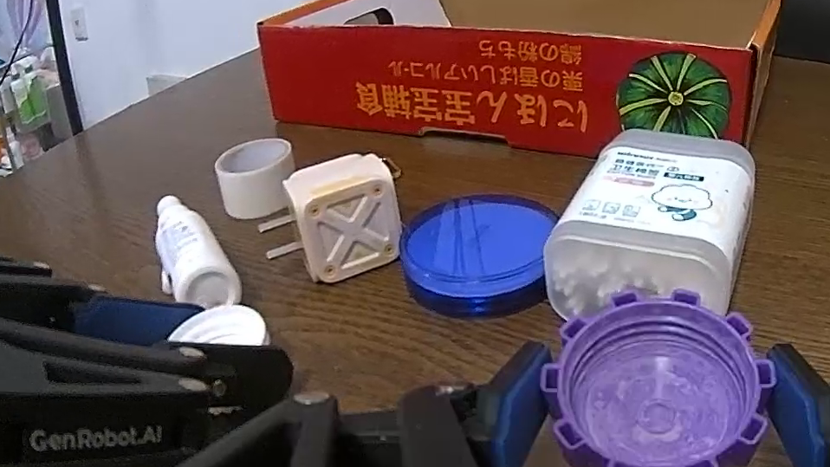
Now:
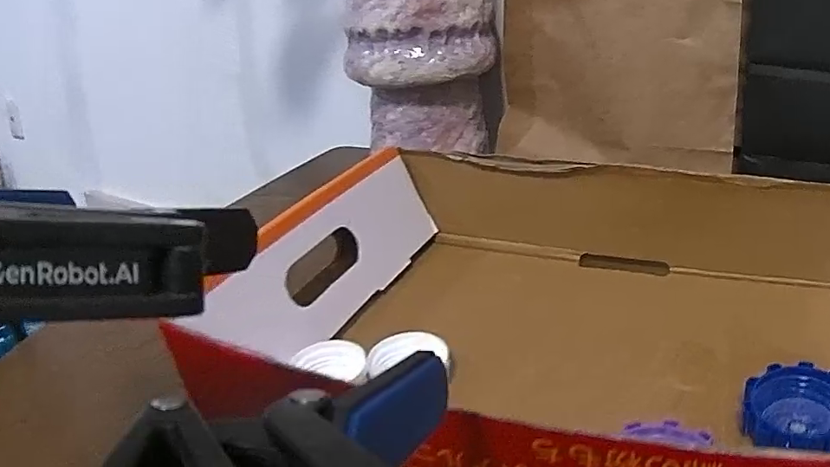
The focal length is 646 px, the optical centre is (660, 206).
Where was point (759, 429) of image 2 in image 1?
hidden
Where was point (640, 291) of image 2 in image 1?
hidden
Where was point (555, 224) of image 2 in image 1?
[537, 19]
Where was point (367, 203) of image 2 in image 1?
out of view
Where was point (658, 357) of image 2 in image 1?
hidden
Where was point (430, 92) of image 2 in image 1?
out of view
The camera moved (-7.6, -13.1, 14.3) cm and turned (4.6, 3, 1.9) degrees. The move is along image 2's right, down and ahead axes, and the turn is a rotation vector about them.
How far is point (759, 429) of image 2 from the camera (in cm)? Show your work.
In image 1: hidden, so can't triangulate
Depth ≈ 26.8 cm
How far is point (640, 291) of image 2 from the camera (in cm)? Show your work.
In image 1: hidden, so can't triangulate
Depth ≈ 39.2 cm
